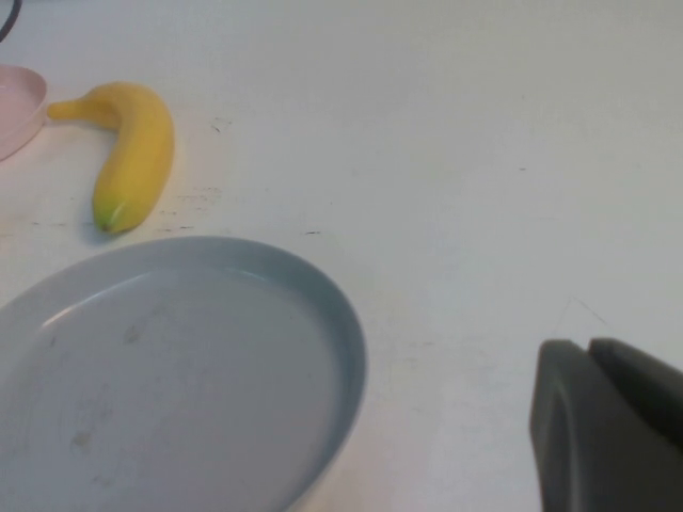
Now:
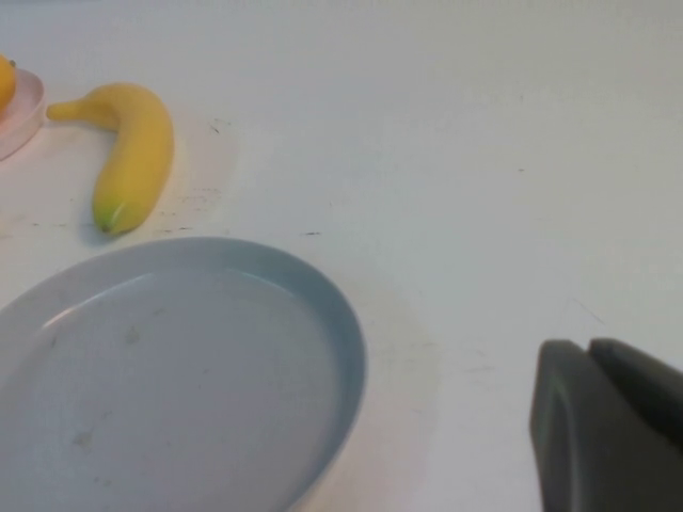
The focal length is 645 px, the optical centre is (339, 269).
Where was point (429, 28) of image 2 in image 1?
[430, 26]
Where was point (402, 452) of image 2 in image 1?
[402, 452]
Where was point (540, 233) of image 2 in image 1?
[541, 231]
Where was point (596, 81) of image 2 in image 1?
[598, 79]
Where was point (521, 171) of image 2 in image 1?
[522, 169]
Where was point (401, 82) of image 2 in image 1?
[402, 81]
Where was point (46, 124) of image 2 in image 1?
[47, 123]
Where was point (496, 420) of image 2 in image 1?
[497, 420]
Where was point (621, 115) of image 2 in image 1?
[623, 113]
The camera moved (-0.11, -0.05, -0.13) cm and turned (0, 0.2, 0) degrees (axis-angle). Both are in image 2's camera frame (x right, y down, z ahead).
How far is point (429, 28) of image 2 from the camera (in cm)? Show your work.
Same point in image 1: (430, 26)
Lens distortion: small
With the camera's turn undone = (430, 26) rotated by (0, -0.2, 0) degrees = (428, 26)
Disparity in y = 26 - 28 = -2 px, too small to triangulate
Estimated depth ≈ 55.4 cm
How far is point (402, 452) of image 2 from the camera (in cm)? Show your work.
Same point in image 1: (402, 452)
Lens distortion: small
With the camera's turn undone = (402, 452) rotated by (0, -0.2, 0) degrees = (400, 452)
Disparity in x = 400 - 402 = -2 px, too small to triangulate
Estimated depth ≈ 24.5 cm
